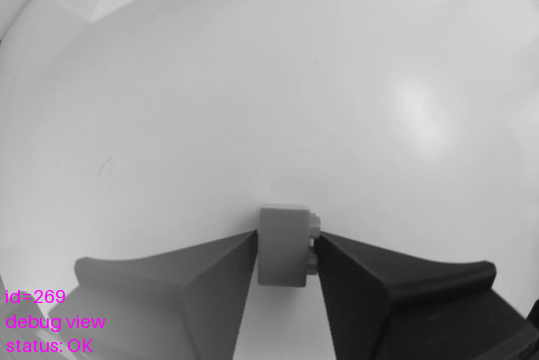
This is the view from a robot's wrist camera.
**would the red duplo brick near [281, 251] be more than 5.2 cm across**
Nope.

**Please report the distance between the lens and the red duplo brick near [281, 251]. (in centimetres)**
The depth is 9.4 cm.

